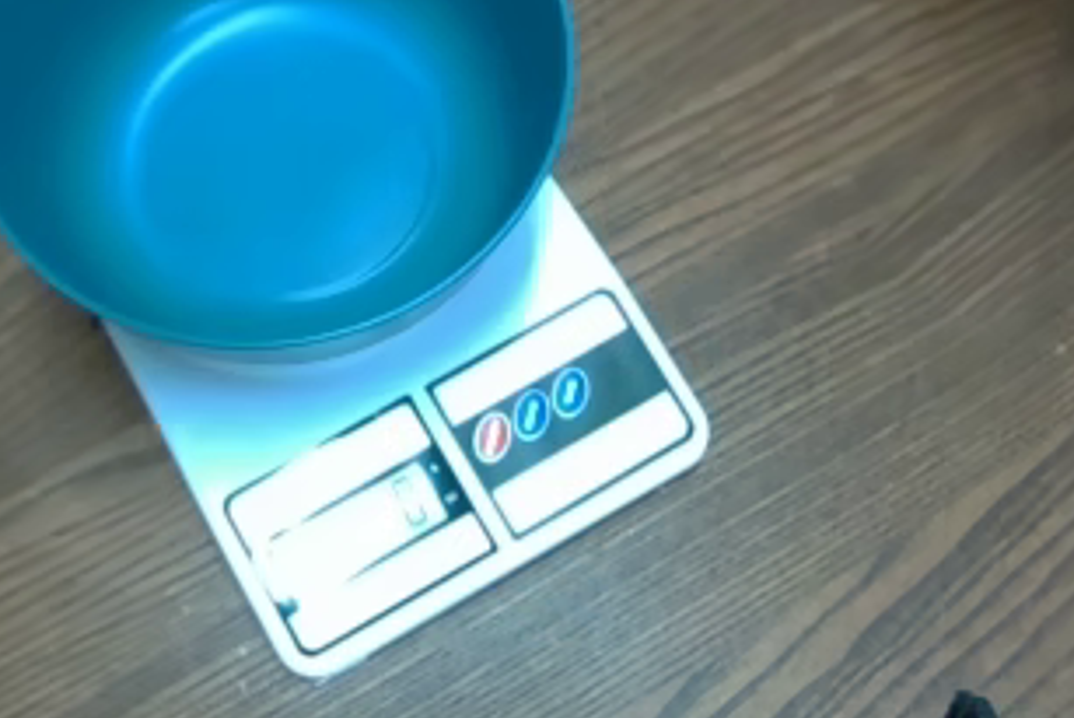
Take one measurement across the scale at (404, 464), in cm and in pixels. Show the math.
True span ~ 15.0 cm
Edges: (205, 511), (625, 287)
Span in the image = sqrt((625 - 205)**2 + (511 - 287)**2) = 476 px
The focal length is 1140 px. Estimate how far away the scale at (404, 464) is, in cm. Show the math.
Depth = focal length * true span / span in the image = 1140 * 15.0 / 476 = 35.9 cm
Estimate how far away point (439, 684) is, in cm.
35.0
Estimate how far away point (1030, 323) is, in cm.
37.7
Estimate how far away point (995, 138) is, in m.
0.40
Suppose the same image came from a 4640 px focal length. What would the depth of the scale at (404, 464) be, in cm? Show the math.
Depth = focal length * true span / span in the image = 4640 * 15.0 / 476 = 146.2 cm
